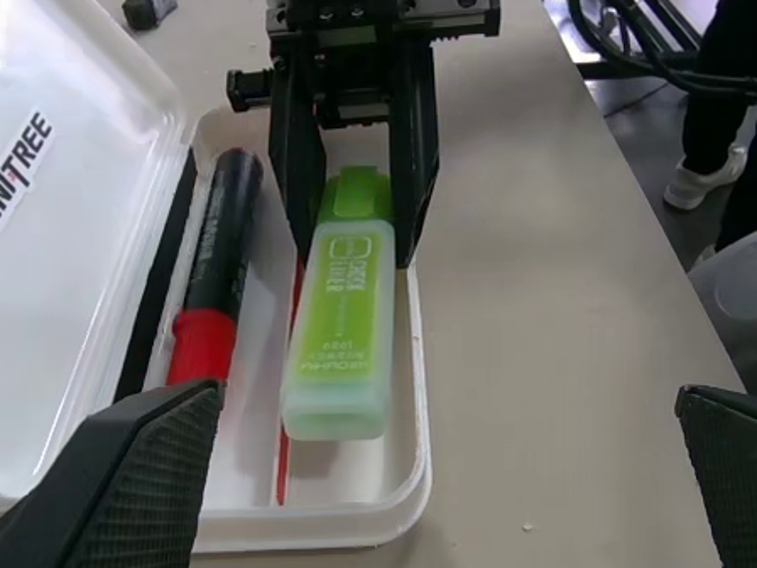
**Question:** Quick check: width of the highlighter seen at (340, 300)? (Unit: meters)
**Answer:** 0.025 m.

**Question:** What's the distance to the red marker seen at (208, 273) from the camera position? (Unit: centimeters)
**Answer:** 20.0 cm.

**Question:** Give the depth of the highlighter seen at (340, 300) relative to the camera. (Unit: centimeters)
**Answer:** 17.5 cm.

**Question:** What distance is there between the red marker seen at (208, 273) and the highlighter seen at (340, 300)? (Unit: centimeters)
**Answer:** 4.9 cm.

